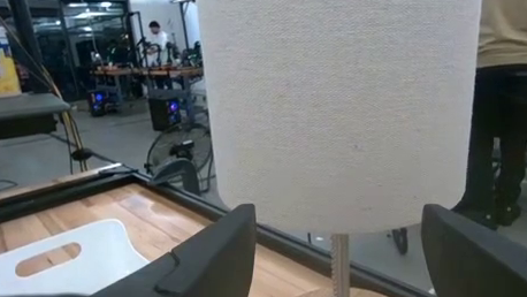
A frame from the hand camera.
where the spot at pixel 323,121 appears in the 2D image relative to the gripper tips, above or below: above
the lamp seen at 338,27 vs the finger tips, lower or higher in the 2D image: higher
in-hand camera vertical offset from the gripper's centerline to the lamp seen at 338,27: 5.1 cm up
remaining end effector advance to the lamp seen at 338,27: 8.6 cm
